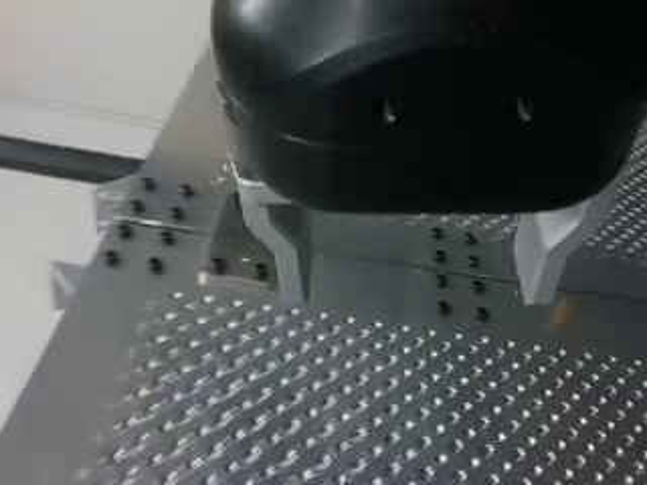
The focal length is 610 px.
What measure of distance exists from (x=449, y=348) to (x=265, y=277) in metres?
0.14

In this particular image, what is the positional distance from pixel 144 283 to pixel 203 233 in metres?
0.07

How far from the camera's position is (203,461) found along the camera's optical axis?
1.110ft

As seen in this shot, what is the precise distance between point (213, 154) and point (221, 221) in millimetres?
99

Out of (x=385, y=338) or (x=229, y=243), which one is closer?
(x=385, y=338)

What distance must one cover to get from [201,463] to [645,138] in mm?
662

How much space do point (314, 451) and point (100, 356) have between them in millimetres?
142

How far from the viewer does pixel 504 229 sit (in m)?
0.55

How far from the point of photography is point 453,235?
527 millimetres

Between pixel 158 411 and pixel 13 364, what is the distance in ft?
0.34

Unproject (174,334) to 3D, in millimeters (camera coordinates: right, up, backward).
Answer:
(-95, -59, -403)

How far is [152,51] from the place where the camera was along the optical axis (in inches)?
52.05

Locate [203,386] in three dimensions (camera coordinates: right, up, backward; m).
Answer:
(-0.072, -0.087, -0.374)

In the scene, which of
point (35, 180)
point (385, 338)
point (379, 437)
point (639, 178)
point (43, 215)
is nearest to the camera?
point (379, 437)

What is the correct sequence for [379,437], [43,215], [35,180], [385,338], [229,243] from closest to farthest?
[379,437], [385,338], [229,243], [43,215], [35,180]

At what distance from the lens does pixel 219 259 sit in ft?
1.48

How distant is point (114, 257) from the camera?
17.35 inches

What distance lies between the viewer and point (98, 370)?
373 millimetres

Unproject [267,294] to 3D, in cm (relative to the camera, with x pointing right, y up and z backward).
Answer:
(-3.9, -3.7, -44.1)

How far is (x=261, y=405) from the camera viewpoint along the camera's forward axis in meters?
0.37

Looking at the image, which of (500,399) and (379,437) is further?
(500,399)

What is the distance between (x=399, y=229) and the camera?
1.709 feet

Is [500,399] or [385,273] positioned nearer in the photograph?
[500,399]
